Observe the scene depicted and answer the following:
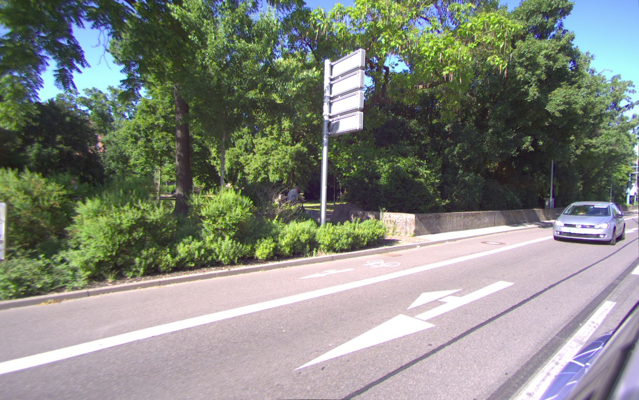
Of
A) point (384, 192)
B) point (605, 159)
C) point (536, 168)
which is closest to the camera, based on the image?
point (384, 192)

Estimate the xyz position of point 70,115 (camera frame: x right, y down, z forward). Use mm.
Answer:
(-25328, -8010, 34126)

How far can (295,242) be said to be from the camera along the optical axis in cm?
811

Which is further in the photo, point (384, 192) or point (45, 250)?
point (384, 192)

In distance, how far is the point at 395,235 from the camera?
1145 centimetres

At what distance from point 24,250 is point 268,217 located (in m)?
4.79

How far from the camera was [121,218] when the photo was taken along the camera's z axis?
571 cm

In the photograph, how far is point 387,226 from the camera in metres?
10.4

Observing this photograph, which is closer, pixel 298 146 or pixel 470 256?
pixel 470 256

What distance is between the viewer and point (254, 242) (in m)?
7.40

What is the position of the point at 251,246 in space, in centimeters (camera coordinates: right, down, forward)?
(-141, 107, 726)

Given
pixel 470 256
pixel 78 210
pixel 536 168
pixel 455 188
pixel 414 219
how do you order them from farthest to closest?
1. pixel 536 168
2. pixel 455 188
3. pixel 414 219
4. pixel 470 256
5. pixel 78 210

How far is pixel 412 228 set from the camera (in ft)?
39.7

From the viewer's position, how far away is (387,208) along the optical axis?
1360 centimetres

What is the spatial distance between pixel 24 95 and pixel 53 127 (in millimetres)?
29465

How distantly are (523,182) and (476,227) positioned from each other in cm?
1140

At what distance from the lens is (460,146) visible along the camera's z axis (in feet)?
60.3

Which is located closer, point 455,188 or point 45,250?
point 45,250

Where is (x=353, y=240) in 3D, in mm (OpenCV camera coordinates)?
(1046, 1148, 8933)

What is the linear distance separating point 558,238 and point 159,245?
13.6 metres

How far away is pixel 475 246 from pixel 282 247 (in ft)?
20.7

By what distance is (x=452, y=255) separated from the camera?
8.81 metres

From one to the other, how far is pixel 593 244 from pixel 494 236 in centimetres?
297
